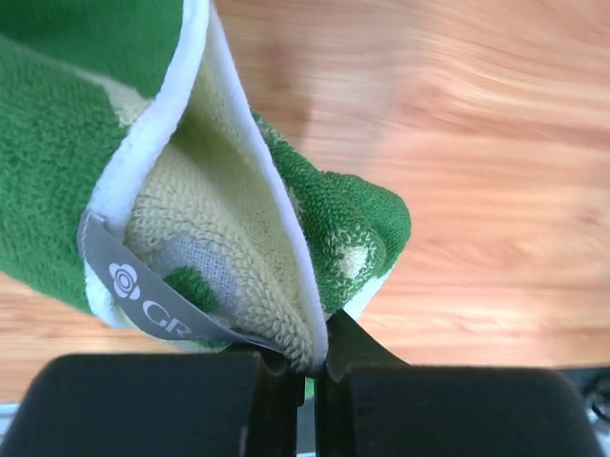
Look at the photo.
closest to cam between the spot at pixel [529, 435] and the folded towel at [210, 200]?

spot at pixel [529, 435]

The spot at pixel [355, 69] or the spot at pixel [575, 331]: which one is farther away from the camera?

spot at pixel [575, 331]

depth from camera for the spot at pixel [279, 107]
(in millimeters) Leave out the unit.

213

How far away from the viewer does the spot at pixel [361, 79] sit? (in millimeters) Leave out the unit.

213

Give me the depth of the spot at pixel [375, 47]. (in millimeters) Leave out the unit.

204

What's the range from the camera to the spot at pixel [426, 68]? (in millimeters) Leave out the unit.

216

